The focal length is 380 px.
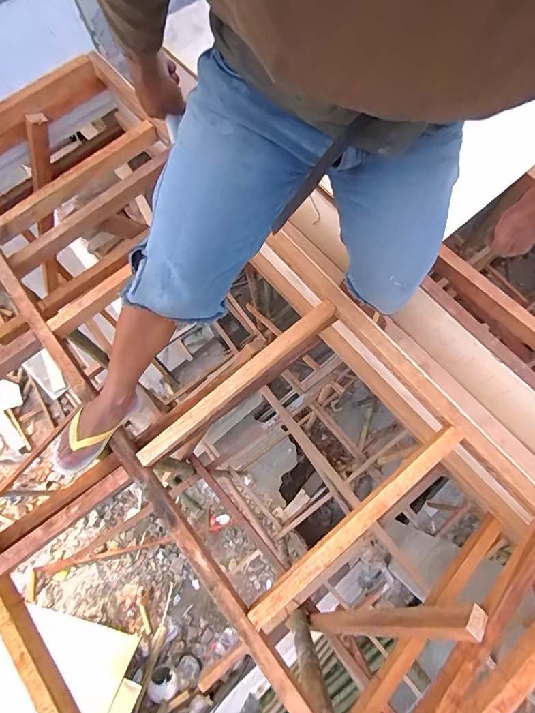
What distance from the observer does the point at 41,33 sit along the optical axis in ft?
3.935

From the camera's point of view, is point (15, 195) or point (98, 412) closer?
point (98, 412)

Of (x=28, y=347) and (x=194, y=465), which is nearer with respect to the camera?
(x=28, y=347)

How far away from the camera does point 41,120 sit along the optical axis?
1.355m

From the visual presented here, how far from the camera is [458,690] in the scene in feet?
2.650

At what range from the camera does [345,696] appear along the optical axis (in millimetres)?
1756

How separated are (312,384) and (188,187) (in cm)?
168.6

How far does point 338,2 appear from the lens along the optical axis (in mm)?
203

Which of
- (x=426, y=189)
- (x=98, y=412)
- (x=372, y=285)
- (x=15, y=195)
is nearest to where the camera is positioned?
(x=426, y=189)

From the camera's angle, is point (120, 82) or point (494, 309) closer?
point (494, 309)

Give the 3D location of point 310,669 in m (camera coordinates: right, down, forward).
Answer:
(0.139, 1.008, 1.254)

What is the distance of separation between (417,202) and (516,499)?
71.0 centimetres

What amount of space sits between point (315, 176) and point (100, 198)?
0.977 metres

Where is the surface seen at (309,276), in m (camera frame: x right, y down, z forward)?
(0.113, -0.215, 1.020)

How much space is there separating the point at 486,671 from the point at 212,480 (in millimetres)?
1362

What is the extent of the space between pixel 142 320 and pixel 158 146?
83.0 cm

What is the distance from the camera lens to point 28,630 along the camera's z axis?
0.861m

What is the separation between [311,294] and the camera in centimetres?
122.4

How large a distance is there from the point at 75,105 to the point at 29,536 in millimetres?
1452

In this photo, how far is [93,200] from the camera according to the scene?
121.2 centimetres

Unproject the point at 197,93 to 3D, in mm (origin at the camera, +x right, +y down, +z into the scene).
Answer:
(-89, -338, 491)

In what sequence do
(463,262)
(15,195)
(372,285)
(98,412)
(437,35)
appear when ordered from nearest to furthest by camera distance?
(437,35)
(372,285)
(98,412)
(463,262)
(15,195)

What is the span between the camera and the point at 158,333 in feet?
2.572
